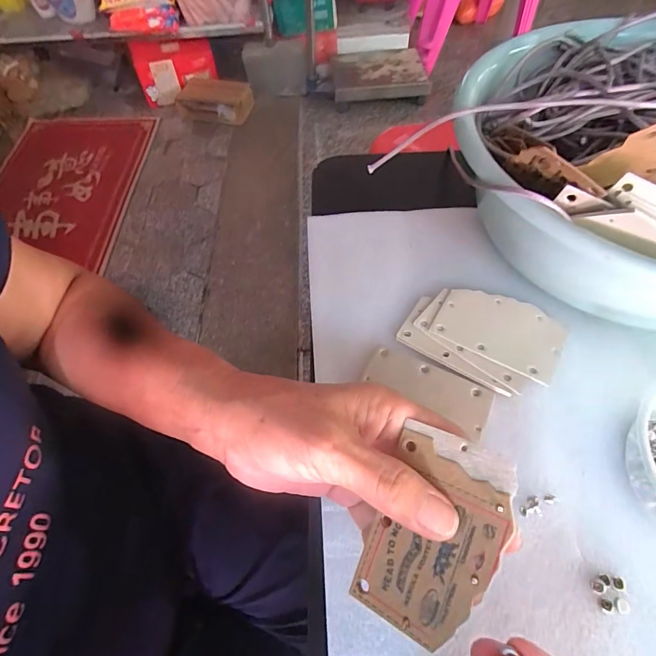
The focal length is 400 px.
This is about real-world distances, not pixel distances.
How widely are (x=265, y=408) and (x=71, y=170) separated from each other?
1.88 m

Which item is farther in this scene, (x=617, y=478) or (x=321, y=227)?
(x=321, y=227)

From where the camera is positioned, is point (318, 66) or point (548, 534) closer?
point (548, 534)

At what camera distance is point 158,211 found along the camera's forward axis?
4.916 ft

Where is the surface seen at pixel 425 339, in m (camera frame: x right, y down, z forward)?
(0.070, 0.008, 0.286)

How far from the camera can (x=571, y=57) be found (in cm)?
32.0

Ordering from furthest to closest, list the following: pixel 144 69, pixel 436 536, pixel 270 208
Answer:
pixel 144 69 > pixel 270 208 > pixel 436 536

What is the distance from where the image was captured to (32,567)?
0.22m

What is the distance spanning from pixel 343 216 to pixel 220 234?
3.607ft

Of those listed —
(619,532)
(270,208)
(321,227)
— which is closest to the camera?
(619,532)

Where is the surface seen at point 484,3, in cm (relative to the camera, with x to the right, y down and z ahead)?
(78.1, -162.0, 199.2)

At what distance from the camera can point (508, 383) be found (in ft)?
0.87

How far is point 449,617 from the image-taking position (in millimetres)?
161

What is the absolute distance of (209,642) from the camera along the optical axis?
345 mm

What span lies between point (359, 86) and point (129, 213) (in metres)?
1.08

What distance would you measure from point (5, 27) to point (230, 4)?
108.4 cm

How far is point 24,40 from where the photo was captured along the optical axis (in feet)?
5.96

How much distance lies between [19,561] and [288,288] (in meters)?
1.09

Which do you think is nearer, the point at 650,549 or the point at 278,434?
the point at 278,434

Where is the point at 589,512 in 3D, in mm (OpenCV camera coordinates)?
(150, 106, 229)

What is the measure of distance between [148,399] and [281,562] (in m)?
0.21

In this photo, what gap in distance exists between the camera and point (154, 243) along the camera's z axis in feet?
4.58

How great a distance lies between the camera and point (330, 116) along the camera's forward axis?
172.7cm
